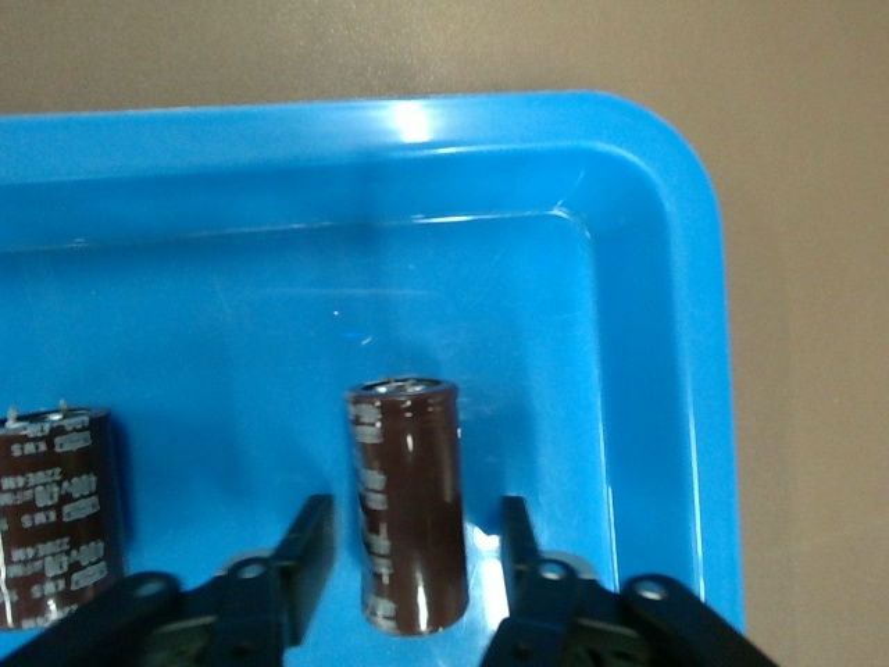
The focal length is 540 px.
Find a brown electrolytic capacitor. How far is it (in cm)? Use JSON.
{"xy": [403, 417], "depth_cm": 12.8}
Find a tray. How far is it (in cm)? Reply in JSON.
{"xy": [214, 270], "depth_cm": 14.9}
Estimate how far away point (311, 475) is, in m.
0.157
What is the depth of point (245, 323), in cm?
15.1
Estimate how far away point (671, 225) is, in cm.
13.8
